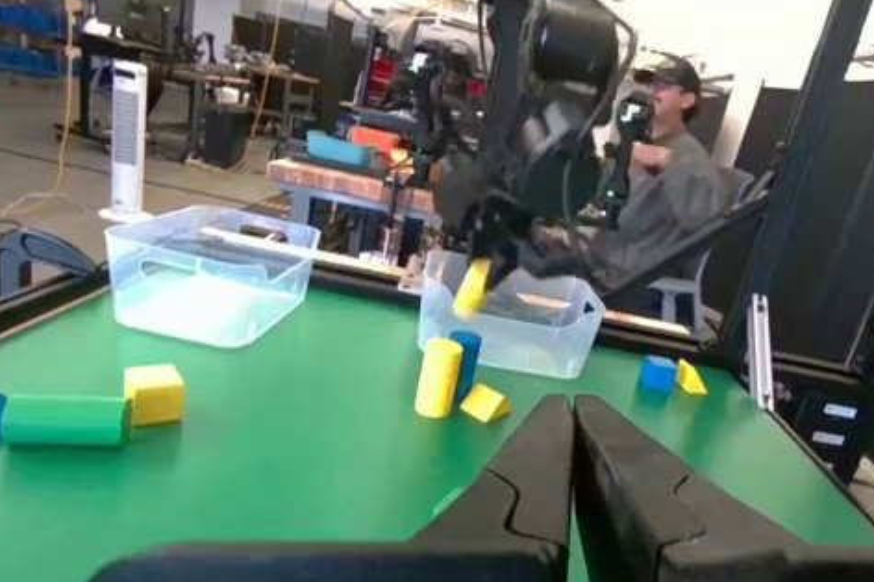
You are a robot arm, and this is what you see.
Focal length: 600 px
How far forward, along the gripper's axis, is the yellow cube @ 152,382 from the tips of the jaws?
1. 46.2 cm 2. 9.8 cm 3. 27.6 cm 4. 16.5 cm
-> 3.
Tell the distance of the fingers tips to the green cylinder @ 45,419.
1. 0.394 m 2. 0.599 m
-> 1.
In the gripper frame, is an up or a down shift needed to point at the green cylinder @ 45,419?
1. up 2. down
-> 2.
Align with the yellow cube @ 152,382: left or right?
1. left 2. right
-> 1.
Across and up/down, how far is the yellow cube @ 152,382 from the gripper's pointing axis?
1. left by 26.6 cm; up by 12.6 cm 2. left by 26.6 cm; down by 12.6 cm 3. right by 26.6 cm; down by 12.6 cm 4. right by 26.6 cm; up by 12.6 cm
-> 2.
